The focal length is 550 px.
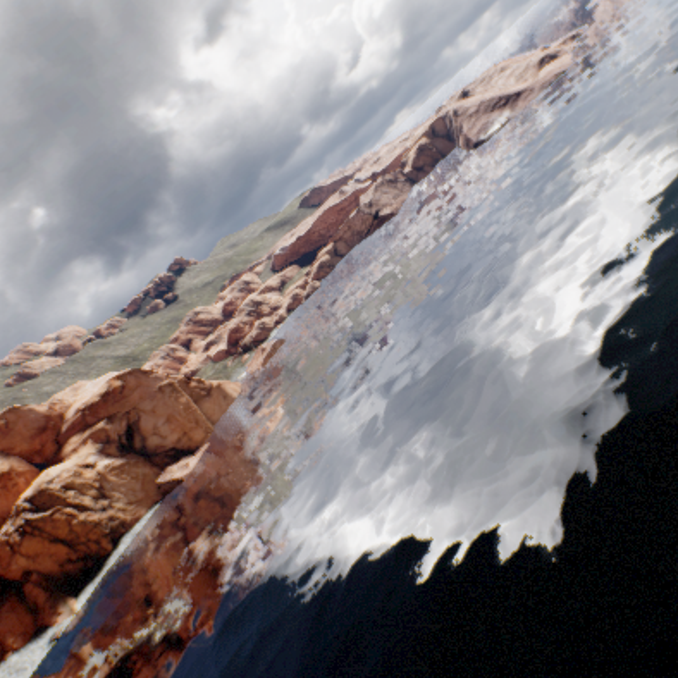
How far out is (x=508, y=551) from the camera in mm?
31151

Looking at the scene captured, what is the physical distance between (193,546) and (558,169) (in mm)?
68284

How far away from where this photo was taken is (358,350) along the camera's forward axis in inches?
3100

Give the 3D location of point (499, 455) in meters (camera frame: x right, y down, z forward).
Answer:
(11.27, 7.99, 37.91)

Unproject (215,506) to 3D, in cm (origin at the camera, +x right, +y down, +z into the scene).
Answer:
(-1539, 2130, 7343)

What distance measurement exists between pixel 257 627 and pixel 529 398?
2759 cm

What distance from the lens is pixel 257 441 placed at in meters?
81.6

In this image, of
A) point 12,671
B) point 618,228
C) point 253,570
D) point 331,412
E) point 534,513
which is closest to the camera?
point 534,513

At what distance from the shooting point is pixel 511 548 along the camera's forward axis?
3114cm

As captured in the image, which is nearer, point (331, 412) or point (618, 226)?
point (618, 226)

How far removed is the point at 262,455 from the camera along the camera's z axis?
75195 mm

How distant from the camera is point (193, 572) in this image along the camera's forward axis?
206 feet

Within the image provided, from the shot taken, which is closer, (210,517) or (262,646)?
(262,646)

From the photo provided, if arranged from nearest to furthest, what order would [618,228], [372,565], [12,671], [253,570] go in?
[372,565]
[618,228]
[253,570]
[12,671]

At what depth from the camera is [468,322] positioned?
190 ft

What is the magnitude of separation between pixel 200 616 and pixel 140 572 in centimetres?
2626

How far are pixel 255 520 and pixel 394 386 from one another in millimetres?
20540

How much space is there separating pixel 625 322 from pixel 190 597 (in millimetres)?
48942

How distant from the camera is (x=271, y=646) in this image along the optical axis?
1644 inches

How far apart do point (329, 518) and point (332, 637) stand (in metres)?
12.5

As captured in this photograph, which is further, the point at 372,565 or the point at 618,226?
the point at 618,226

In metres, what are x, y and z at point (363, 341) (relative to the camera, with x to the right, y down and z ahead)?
(3.93, 0.24, 80.04)

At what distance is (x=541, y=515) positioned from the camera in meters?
31.2
